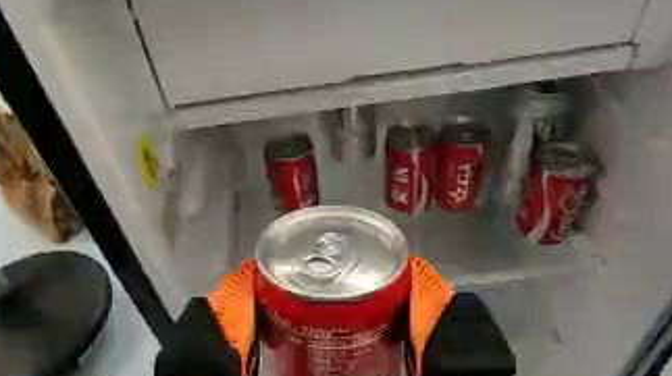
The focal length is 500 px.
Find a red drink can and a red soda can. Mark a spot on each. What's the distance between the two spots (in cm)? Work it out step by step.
Red drink can: at (333, 262), depth ≈ 17.4 cm
Red soda can: at (560, 183), depth ≈ 48.4 cm
Difference across the image ≈ 22.7 cm
Depth difference = 48.4 - 17.4 = 31.0 cm
Straight-line distance = √(difference across the image² + depth difference²) = √(22.7² + 31.0²) = 38.4 cm
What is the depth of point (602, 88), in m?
0.471
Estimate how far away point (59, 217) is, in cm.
112.0
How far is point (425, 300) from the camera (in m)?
0.165
